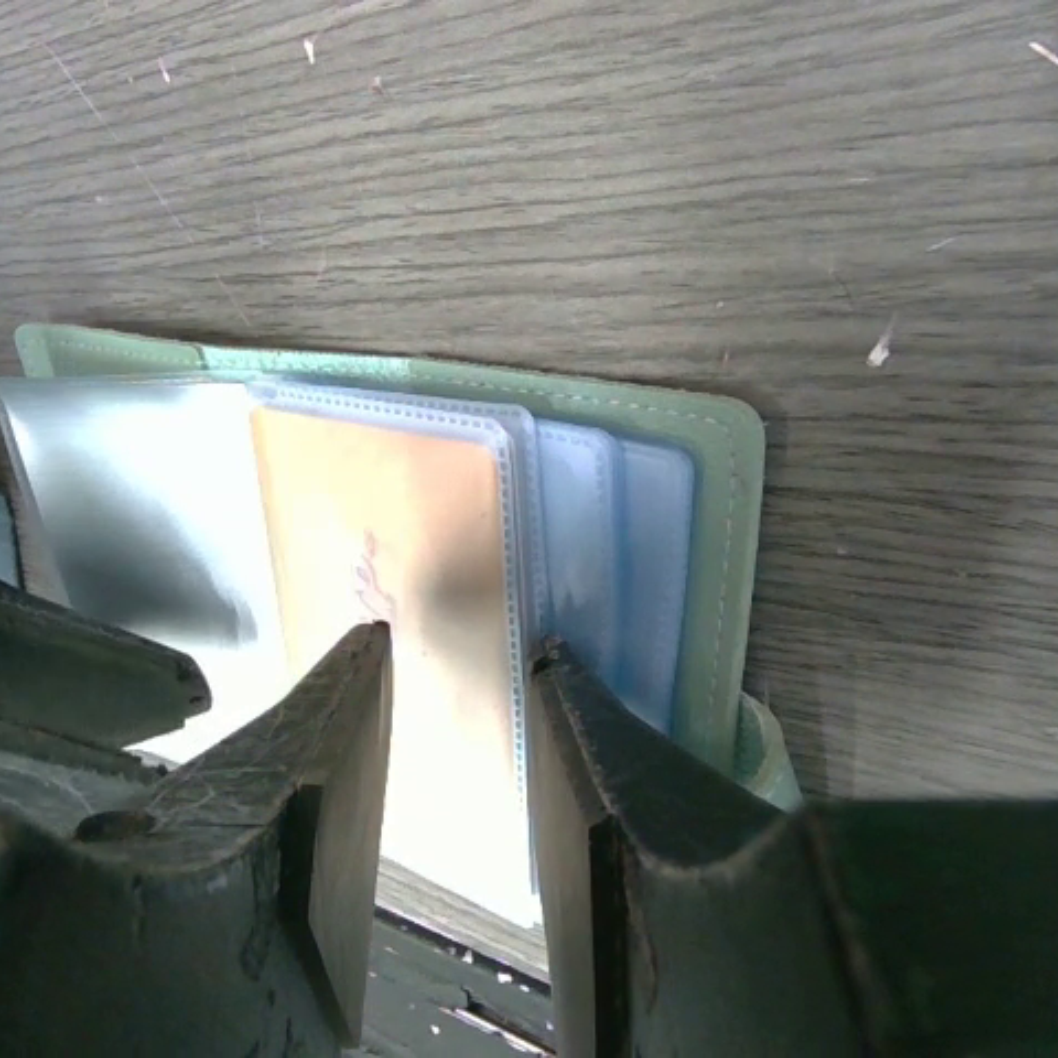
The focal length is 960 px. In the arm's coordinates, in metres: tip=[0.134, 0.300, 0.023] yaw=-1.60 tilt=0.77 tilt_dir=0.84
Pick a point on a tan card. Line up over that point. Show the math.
Tan card: at (386, 519)
Where the gripper would land: (469, 647)
Error right in the picture ≈ -0.016 m
Error up in the picture ≈ 0.019 m
Picture right, in the arm's axes = (cos(yaw), sin(yaw)) = (cos(-1.60), sin(-1.60)) = (-0.029, -1.000)
Picture up, in the arm's axes = (-sin(yaw), cos(yaw)) = (1.000, -0.029)
Move = error right × picture right + error up × picture up = -0.016 × (-0.029, -1.000) + 0.019 × (1.000, -0.029) = (0.019, 0.015) m
New position = tip + move = (0.134, 0.300) + (0.019, 0.015) = (0.153, 0.315) m
Distance to move = √(0.019² + 0.015²) = 0.024 m
Lined up before moving (within 0.02 m)? 0.024 ≥ 0.02, so no
